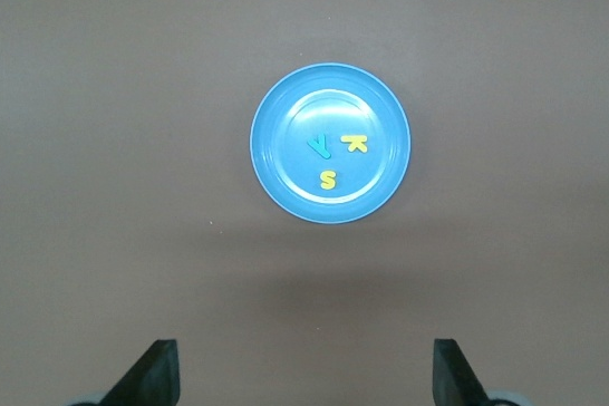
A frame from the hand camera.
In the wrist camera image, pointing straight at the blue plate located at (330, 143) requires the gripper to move up.
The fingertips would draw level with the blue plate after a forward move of 0.39 m.
